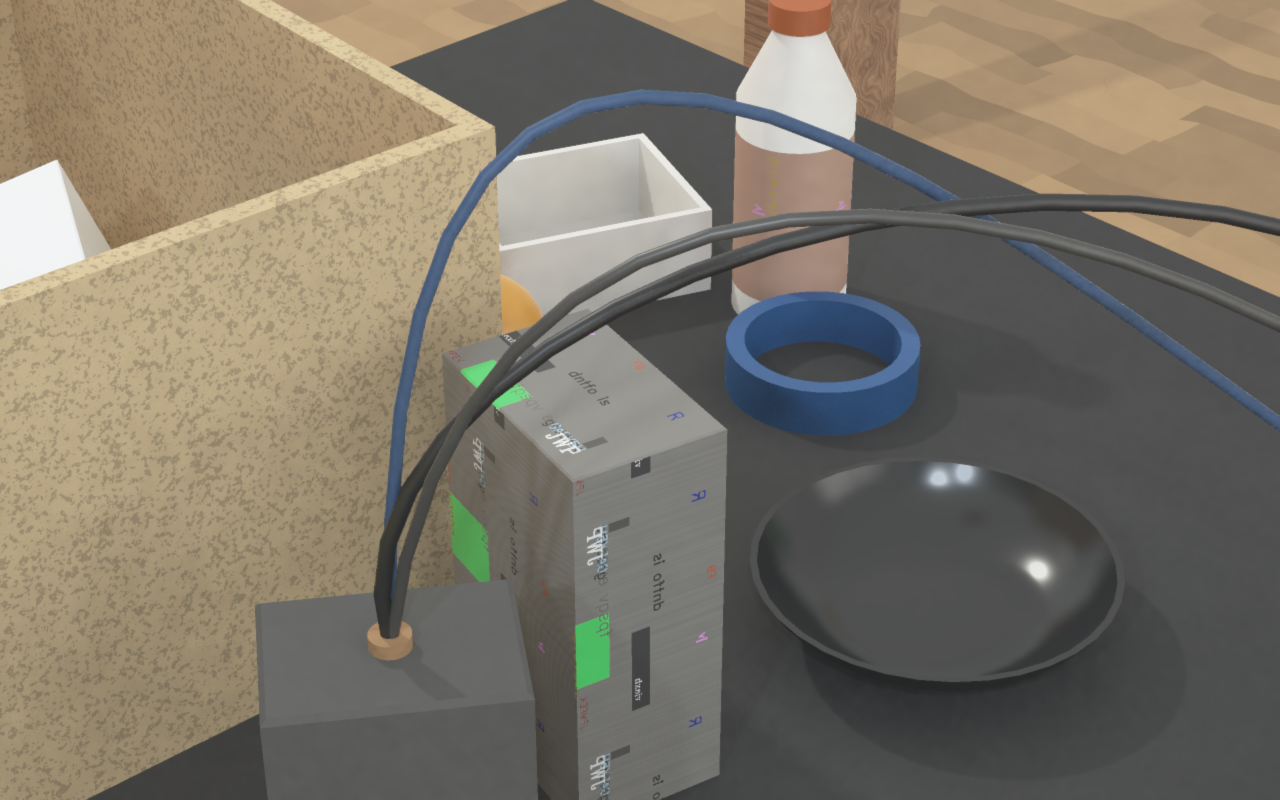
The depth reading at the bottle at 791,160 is 115.2 centimeters.
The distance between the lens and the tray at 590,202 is 129.1 centimeters.
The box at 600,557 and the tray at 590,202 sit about 48.5 centimeters from each other.
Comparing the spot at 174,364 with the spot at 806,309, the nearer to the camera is the spot at 174,364.
